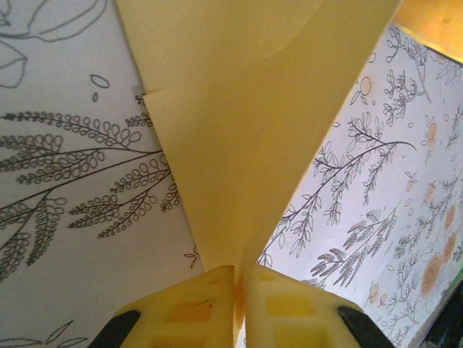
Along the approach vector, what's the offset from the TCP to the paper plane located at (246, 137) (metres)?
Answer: 0.017 metres
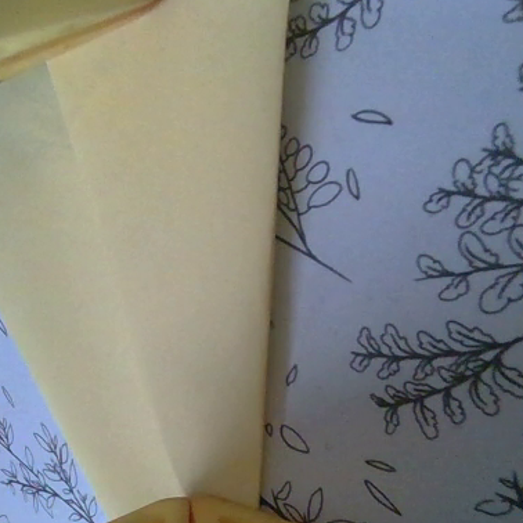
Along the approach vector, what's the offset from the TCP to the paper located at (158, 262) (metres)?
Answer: 0.012 metres
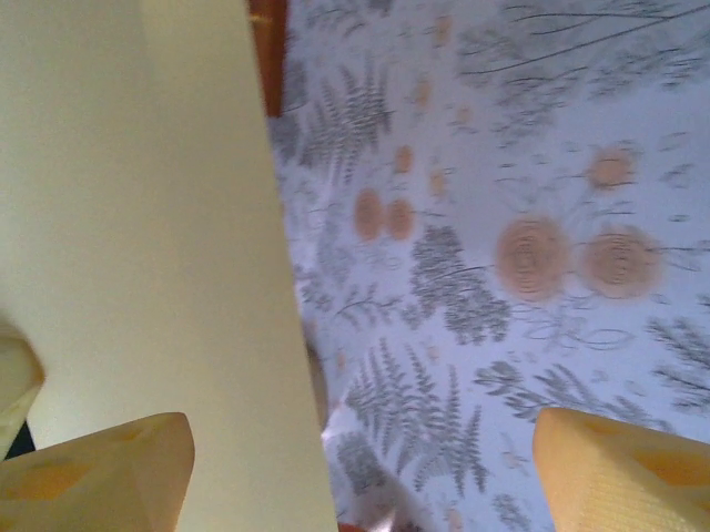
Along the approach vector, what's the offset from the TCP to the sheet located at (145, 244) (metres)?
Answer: 0.046 metres
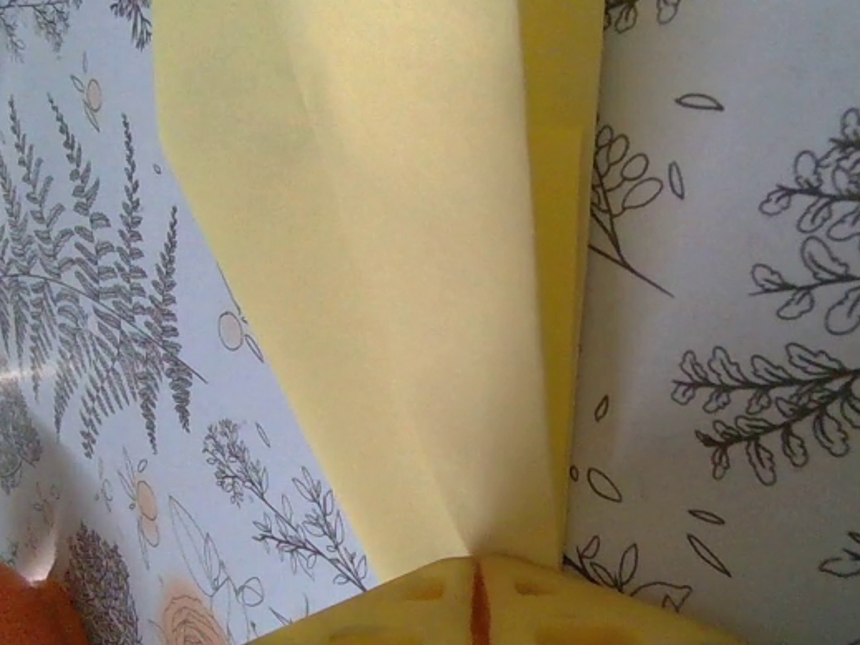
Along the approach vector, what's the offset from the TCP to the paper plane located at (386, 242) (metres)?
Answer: 0.018 metres
